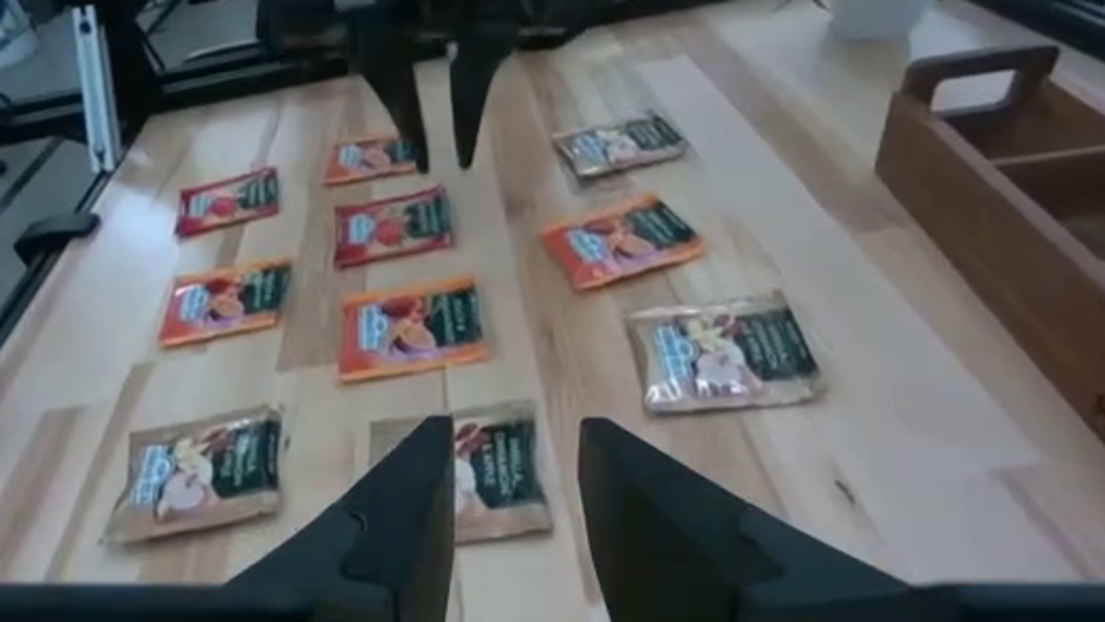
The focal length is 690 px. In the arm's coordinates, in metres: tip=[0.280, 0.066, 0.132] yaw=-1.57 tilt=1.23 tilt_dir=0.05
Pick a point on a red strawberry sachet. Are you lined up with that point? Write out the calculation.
Red strawberry sachet: at (395, 226)
Where the gripper would land if it went straight down: below the picture
Gap right in the picture ≈ -0.069 m
Gap up in the picture ≈ 0.307 m
Picture right, in the arm's axes = (cos(yaw), sin(yaw)) = (cos(-1.57), sin(-1.57)) = (0.001, -1.000)
Picture up, in the arm's axes = (-sin(yaw), cos(yaw)) = (1.000, 0.001)
Move = gap right · picture right + gap up · picture up = -0.069 · (0.001, -1.000) + 0.307 · (1.000, 0.001) = (0.307, 0.069) m
New position = tip + move = (0.280, 0.066) + (0.307, 0.069) = (0.587, 0.135) m
Distance to move = √(0.307² + 0.069²) = 0.315 m
Lined up (within 0.02 m)? 0.315 ≥ 0.02, so no
